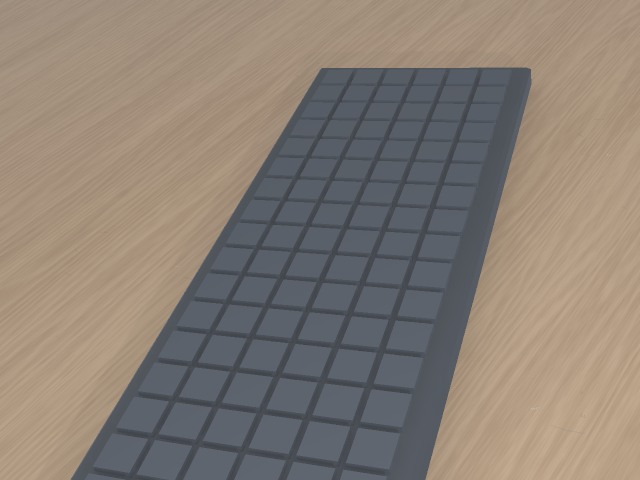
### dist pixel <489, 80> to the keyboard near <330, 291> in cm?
18.7 centimetres

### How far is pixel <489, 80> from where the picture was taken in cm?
51.4 centimetres

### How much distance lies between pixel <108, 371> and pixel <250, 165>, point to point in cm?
16.2 centimetres

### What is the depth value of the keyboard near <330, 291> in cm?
39.7 centimetres

